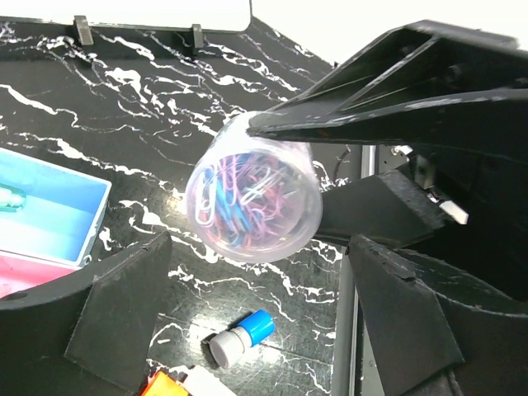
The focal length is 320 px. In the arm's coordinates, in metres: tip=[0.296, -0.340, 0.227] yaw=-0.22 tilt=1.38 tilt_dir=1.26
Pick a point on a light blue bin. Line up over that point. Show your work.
Light blue bin: pixel (55, 227)
Going straight down, the gripper lands at: (261, 242)
Error right in the picture ~ -0.115 m
Error up in the picture ~ 0.062 m
Picture right, in the arm's axes = (cos(yaw), sin(yaw)) = (cos(-0.22), sin(-0.22)) = (0.976, -0.218)
Picture up, in the arm's axes = (-sin(yaw), cos(yaw)) = (0.218, 0.976)
Move = error right * picture right + error up * picture up = -0.115 * (0.976, -0.218) + 0.062 * (0.218, 0.976) = (-0.099, 0.086) m
New position = tip + move = (0.296, -0.340) + (-0.099, 0.086) = (0.197, -0.254) m
Distance to move = sqrt((-0.099)**2 + 0.086**2) = 0.131 m
Lined up before moving (within 0.02 m)? 0.131 >= 0.02, so no
